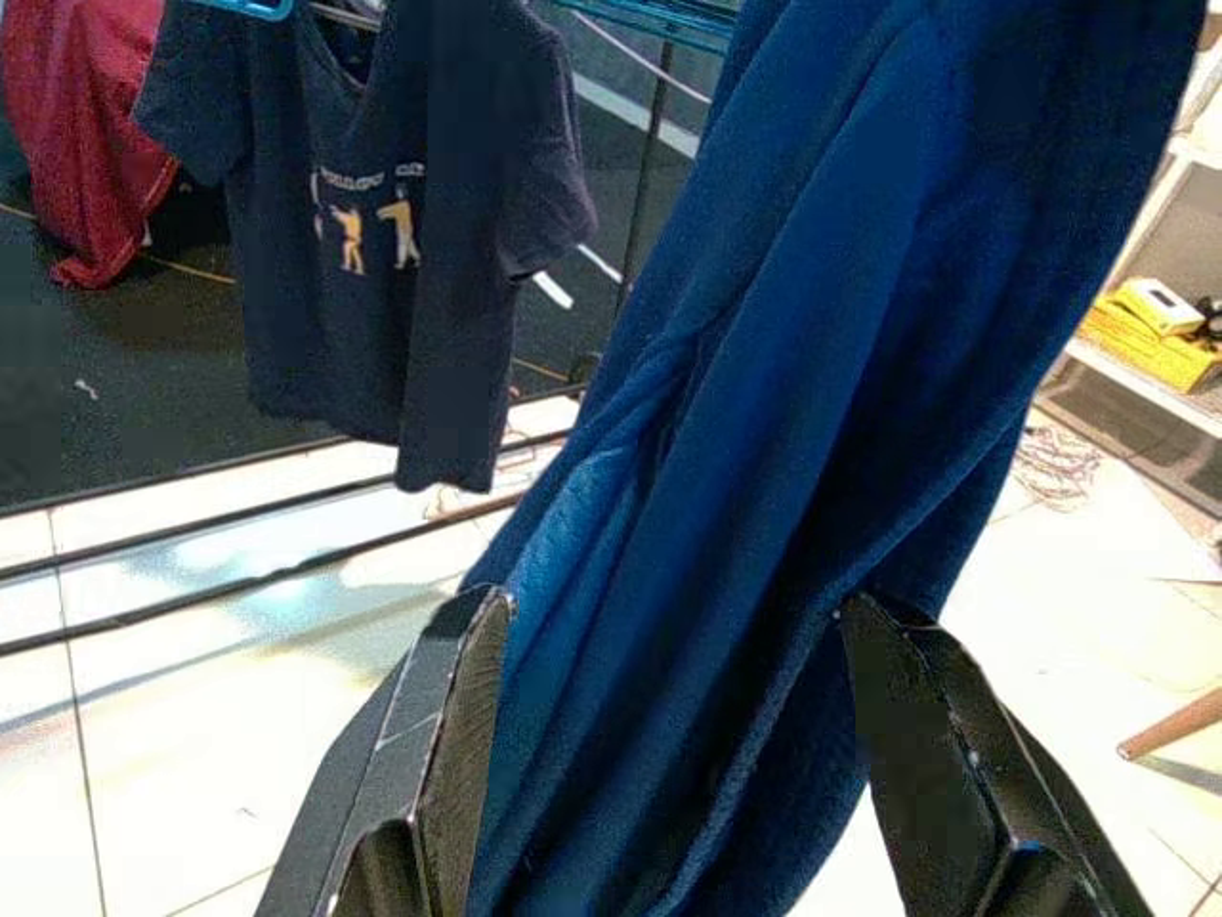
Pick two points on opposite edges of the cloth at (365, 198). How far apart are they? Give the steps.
Actual size ≈ 34.6 cm
Endpoints: (365, 46), (365, 438)
Size in the image = 438 - 46 = 392 px
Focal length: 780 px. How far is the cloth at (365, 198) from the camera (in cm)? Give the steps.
Distance = focal length * actual size / size in the image = 780 * 34.6 / 392 = 68.8 cm
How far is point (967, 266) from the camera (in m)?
0.10
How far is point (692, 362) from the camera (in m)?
0.12
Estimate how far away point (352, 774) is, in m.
0.07
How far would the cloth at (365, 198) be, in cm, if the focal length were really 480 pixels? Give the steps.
Distance = focal length * actual size / size in the image = 480 * 34.6 / 392 = 42.4 cm
